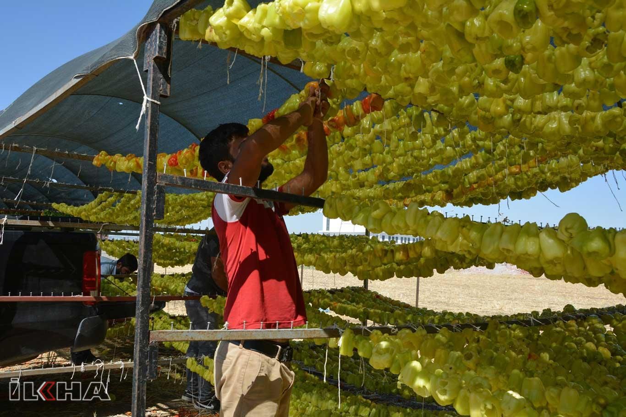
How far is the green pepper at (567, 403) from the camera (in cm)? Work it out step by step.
Opposite edges: (571, 388), (566, 415)
Real size ≈ 9.6 cm
Size in pixels = √((571 − 566)² + (415 − 388)²) = 27 px
Focal length ≈ 500 px
Depth = focal length × real size ÷ size in pixels = 500 × 9.6 ÷ 27 = 177.8 cm
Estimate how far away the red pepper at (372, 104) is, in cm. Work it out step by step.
Opposite edges: (361, 103), (384, 103)
Real size ≈ 13.5 cm
Size in pixels = 384 − 361 = 23 px
Depth = focal length × real size ÷ size in pixels = 500 × 13.5 ÷ 23 = 293.5 cm
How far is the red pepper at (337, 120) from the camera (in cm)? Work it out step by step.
Opposite edges: (340, 110), (340, 130)
Real size ≈ 12.7 cm
Size in pixels = 130 − 110 = 20 px
Depth = focal length × real size ÷ size in pixels = 500 × 12.7 ÷ 20 = 317.5 cm
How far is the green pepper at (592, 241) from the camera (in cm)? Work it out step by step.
Opposite edges: (570, 243), (613, 243)
Real size ≈ 11.8 cm
Size in pixels = 613 − 570 = 43 px
Depth = focal length × real size ÷ size in pixels = 500 × 11.8 ÷ 43 = 137.2 cm
